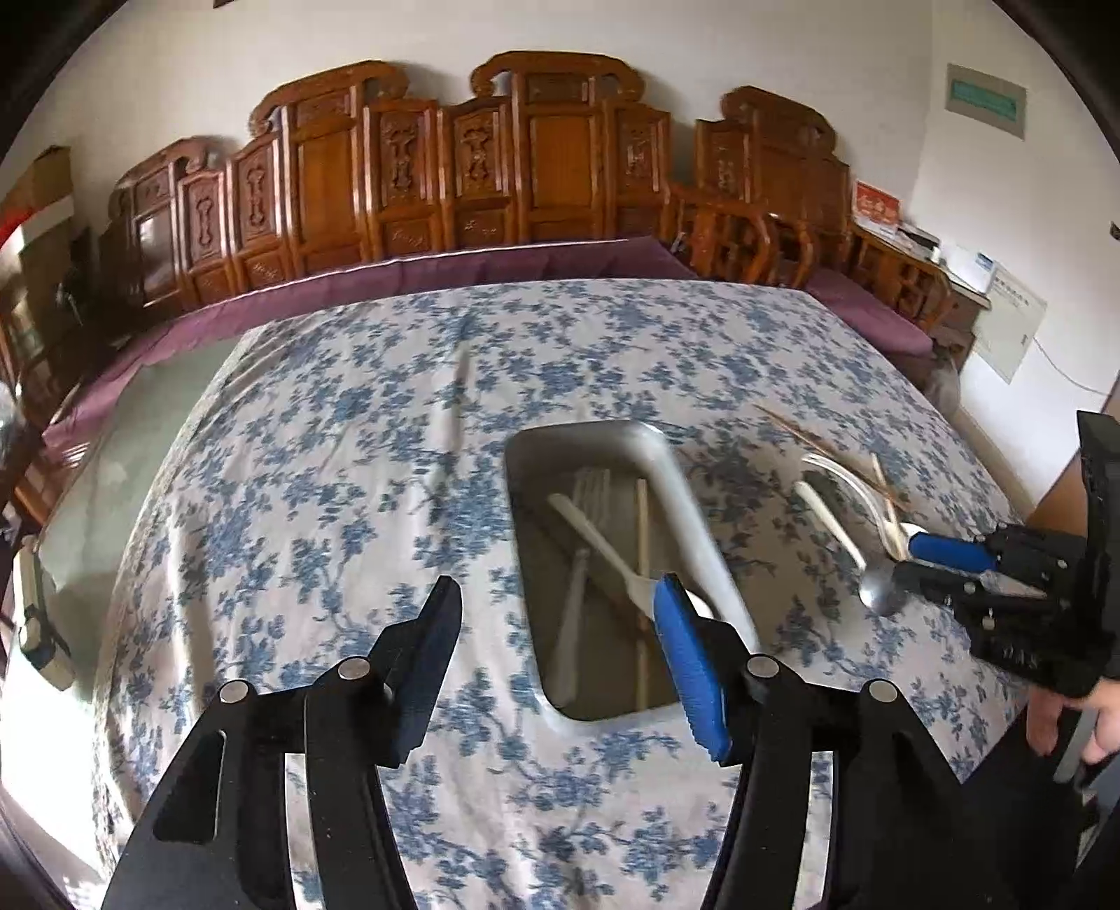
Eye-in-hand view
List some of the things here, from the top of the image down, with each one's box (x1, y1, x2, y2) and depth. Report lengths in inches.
1. carved wooden sofa: [694, 86, 952, 358]; 40.9 in
2. carved wooden armchair: [695, 86, 851, 288]; 40.9 in
3. carved wooden armchair: [659, 183, 778, 284]; 35.4 in
4. purple seat cushion: [43, 237, 696, 457]; 41.7 in
5. purple seat cushion: [805, 268, 933, 357]; 35.1 in
6. gray metal tray: [505, 421, 762, 733]; 13.0 in
7. fork: [545, 468, 610, 708]; 13.4 in
8. metal spoon with white handle: [793, 480, 906, 616]; 10.3 in
9. metal spoon with white handle: [547, 493, 714, 621]; 10.8 in

